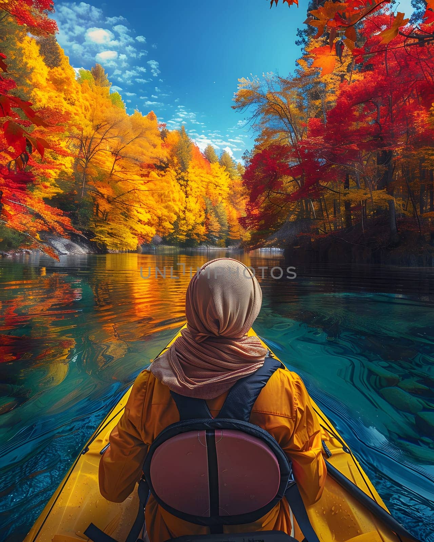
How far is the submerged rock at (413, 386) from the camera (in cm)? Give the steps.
Edge pixels: (403, 379), (433, 395)
True size ≈ 23.9 cm
Size in pixels = √((433 − 403)² + (395 − 379)²) = 34 px
Focal length ≈ 270 px
Depth = focal length × true size ÷ size in pixels = 270 × 23.9 ÷ 34 = 189.8 cm
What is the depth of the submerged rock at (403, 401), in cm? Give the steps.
Edge pixels: (381, 389), (420, 411)
True size ≈ 29.4 cm
Size in pixels = √((420 − 381)² + (411 − 389)²) = 45 px
Depth = focal length × true size ÷ size in pixels = 270 × 29.4 ÷ 45 = 176.4 cm
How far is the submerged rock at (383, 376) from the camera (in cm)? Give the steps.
Edge pixels: (363, 363), (399, 381)
True size ≈ 31.4 cm
Size in pixels = √((399 − 363)² + (381 − 363)²) = 40 px
Depth = focal length × true size ÷ size in pixels = 270 × 31.4 ÷ 40 = 211.9 cm
